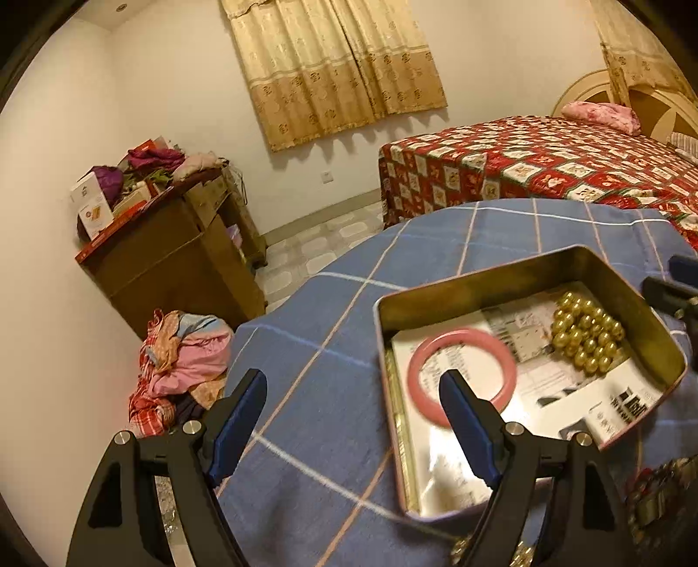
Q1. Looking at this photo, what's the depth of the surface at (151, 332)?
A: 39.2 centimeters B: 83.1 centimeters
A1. B

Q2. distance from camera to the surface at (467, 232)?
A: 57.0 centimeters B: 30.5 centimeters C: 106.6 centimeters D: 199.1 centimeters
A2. B

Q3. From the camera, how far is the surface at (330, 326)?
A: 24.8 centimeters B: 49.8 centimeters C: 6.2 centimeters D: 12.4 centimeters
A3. A

